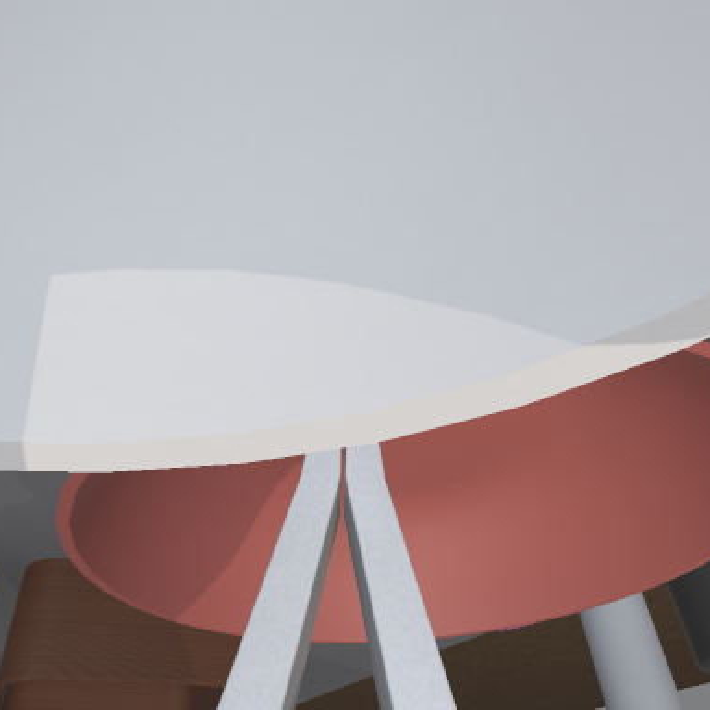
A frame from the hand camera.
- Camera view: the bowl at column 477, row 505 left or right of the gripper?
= right
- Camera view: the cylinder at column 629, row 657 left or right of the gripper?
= right
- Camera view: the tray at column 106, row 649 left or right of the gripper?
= left
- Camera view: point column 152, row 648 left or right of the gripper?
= left
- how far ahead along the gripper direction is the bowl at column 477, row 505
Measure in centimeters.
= 4.5
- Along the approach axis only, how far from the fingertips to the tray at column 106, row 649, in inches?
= 0.4
